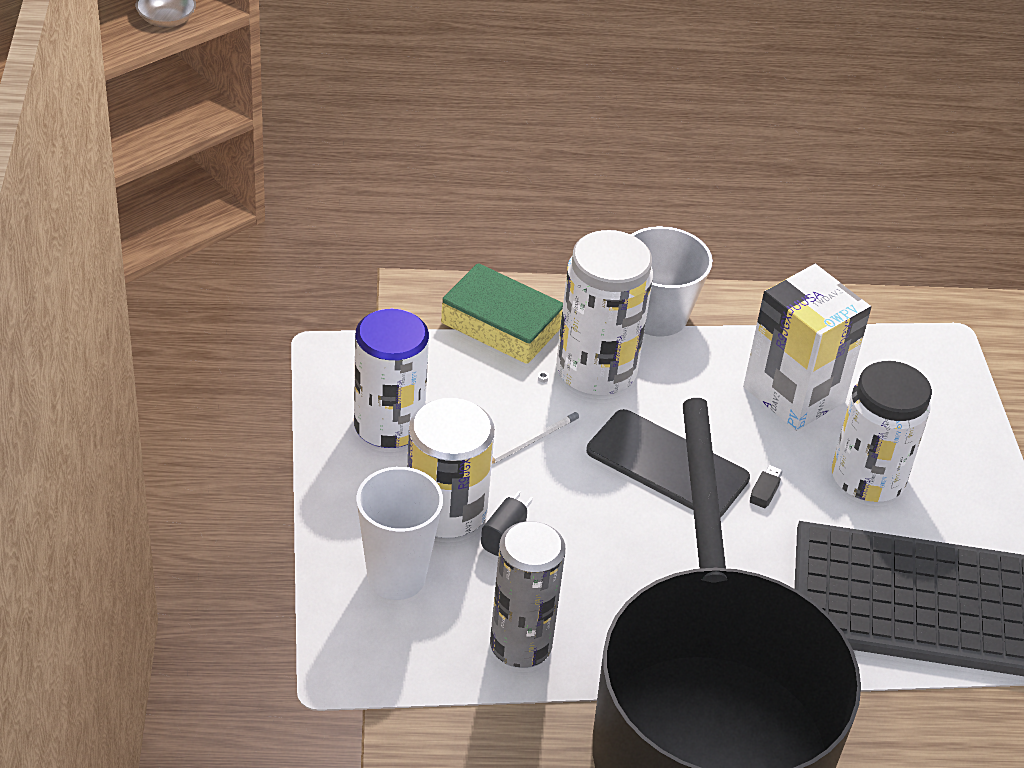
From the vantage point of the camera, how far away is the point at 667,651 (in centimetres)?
160.1

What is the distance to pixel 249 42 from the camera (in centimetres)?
267.2

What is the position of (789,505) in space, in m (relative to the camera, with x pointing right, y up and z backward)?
(0.255, -0.112, -1.752)

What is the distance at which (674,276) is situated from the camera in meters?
1.925

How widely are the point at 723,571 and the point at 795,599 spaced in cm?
6.2

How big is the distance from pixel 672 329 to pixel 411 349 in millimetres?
325

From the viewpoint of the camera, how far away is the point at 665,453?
1776mm

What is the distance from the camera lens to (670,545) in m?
1.707

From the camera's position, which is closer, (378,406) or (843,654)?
(843,654)

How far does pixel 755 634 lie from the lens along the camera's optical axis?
1.583m

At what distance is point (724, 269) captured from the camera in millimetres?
2906

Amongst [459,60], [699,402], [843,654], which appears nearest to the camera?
[843,654]

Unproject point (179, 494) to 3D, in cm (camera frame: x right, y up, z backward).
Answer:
(-43.7, -14.5, -250.9)

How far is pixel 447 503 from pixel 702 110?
1675mm

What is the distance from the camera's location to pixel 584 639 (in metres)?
1.626

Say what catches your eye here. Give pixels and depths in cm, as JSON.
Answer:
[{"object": "can", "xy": [454, 460], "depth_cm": 161.9}, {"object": "cup", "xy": [394, 548], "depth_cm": 158.1}]

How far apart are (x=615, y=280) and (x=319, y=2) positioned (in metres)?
1.759

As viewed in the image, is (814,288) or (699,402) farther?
(814,288)
